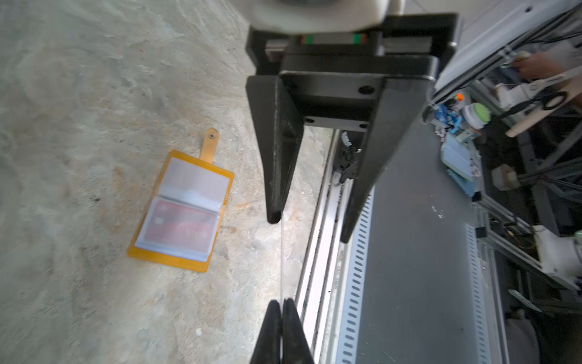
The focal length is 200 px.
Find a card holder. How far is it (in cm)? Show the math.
Pixel: (172, 258)
Endpoints: (166, 264), (208, 130)
Size in pixels = sqrt((208 - 166)^2 + (264 - 130)^2) = 140 px
Actual size ≈ 20.2 cm
Depth = focal length * actual size / size in pixels = 200 * 20.2 / 140 = 28.9 cm
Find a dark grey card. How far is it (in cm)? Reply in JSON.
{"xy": [281, 258], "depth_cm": 34.8}
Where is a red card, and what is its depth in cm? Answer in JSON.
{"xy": [181, 225], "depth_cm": 29.6}
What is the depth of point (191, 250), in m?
0.293
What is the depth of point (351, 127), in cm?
14.4
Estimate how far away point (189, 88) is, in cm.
38.2
